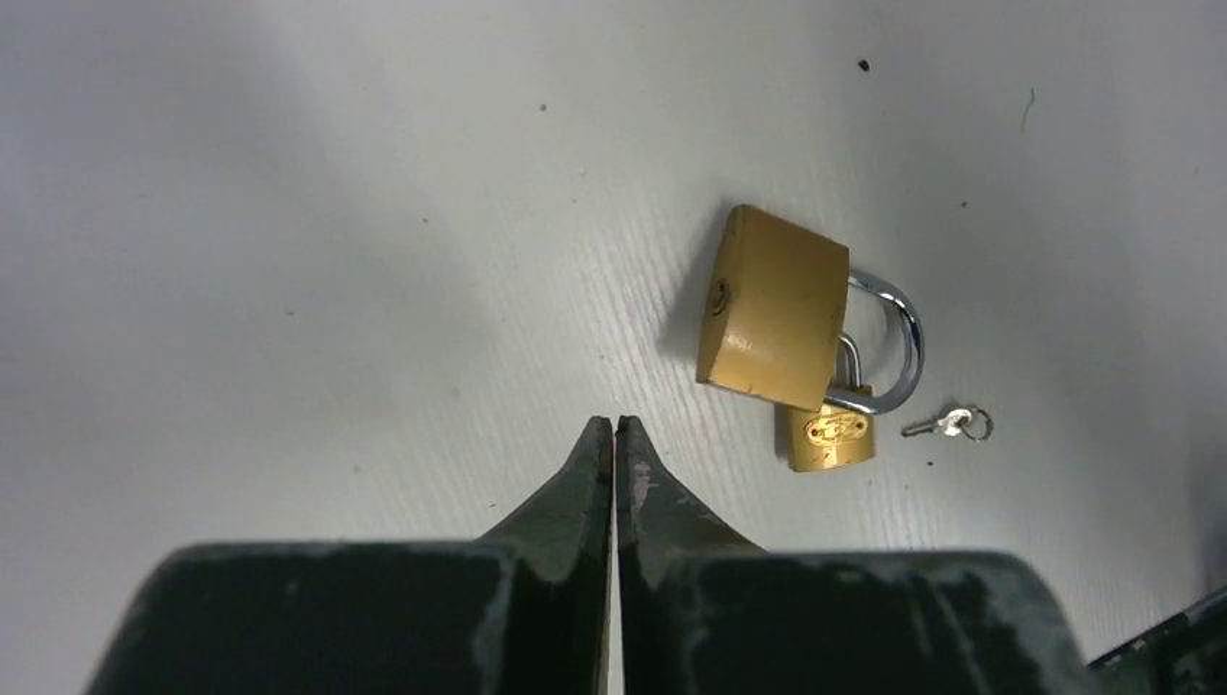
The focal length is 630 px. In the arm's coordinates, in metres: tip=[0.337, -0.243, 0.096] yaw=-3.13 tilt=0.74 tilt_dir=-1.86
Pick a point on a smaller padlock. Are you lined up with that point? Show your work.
Smaller padlock: at (828, 433)
Going straight down, the gripper lands at: (558, 359)
Offset right in the picture ≈ 0.106 m
Offset up in the picture ≈ -0.033 m
Picture right, in the arm's axes = (cos(yaw), sin(yaw)) = (cos(-3.13), sin(-3.13)) = (-1.000, -0.012)
Picture up, in the arm's axes = (-sin(yaw), cos(yaw)) = (0.012, -1.000)
Move = offset right * picture right + offset up * picture up = 0.106 * (-1.000, -0.012) + (-0.033) * (0.012, -1.000) = (-0.106, 0.032) m
New position = tip + move = (0.337, -0.243) + (-0.106, 0.032) = (0.231, -0.211) m
Length of the move = sqrt((-0.106)^2 + 0.032^2) = 0.111 m
Lined up (within 0.02 m)? 0.111 >= 0.02, so no
